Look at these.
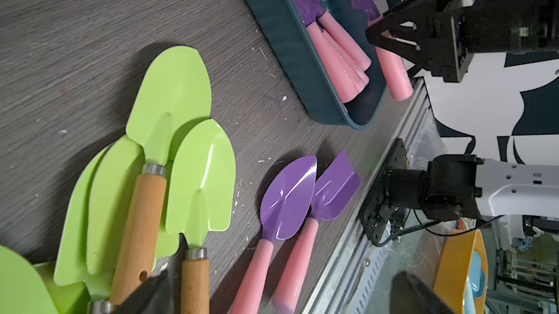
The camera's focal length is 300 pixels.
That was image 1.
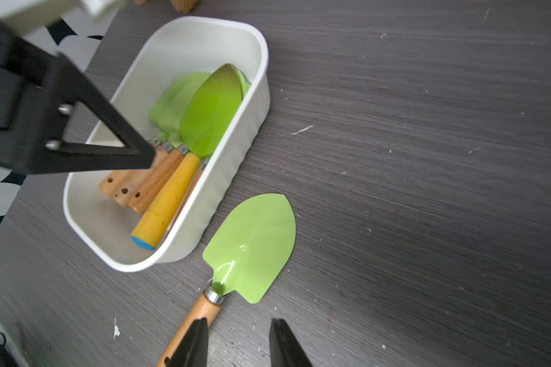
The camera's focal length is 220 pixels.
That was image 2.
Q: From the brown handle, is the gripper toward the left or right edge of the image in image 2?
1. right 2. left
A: 1.
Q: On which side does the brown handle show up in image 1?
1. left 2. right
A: 1.
